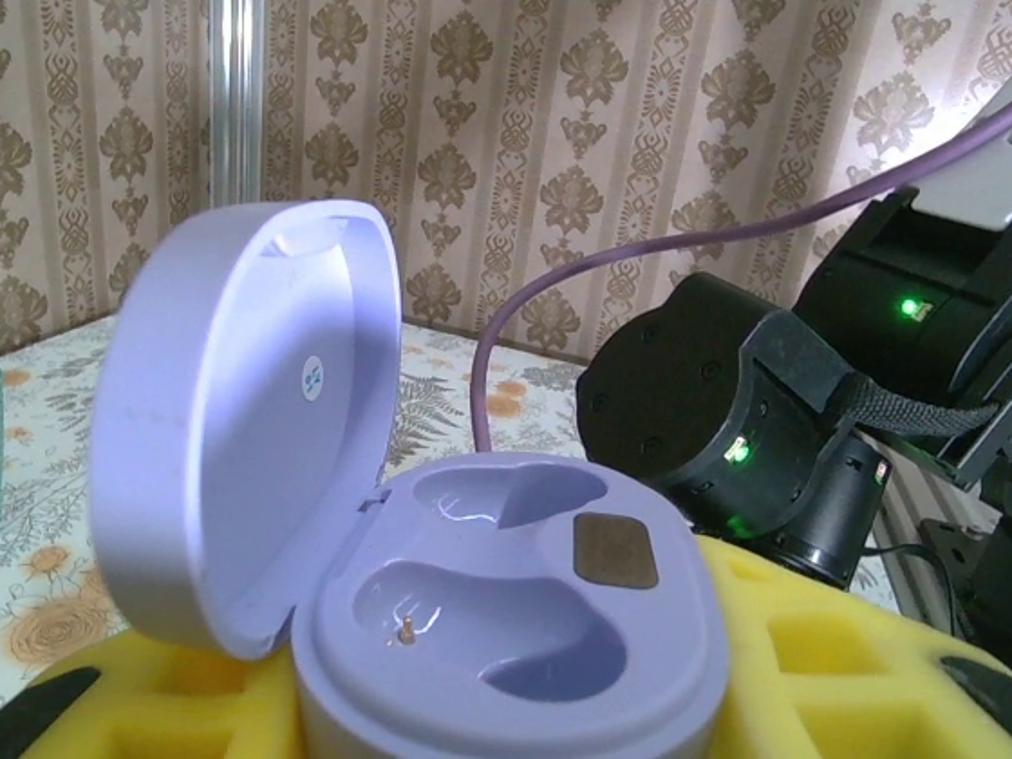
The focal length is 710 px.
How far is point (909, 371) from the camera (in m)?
0.235
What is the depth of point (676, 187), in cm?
71.2
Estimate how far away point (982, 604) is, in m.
0.432
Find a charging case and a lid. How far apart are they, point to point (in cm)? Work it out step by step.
Charging case: pixel (499, 604), depth ≈ 6.7 cm
Lid: pixel (246, 396), depth ≈ 7.0 cm
Difference in the image plane ≈ 3.2 cm
Depth difference = 7.0 − 6.7 = 0.3 cm
Distance = √(difference in the image plane² + depth difference²) = √(3.2² + 0.3²) = 3.2 cm
